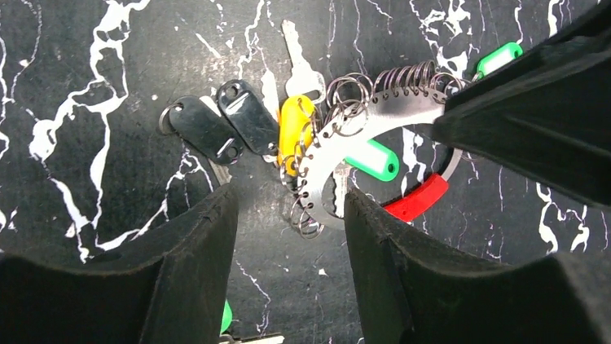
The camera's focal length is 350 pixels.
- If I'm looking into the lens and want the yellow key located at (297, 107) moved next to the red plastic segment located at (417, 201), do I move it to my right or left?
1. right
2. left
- 2
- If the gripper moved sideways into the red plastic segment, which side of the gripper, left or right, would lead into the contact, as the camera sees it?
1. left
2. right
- 2
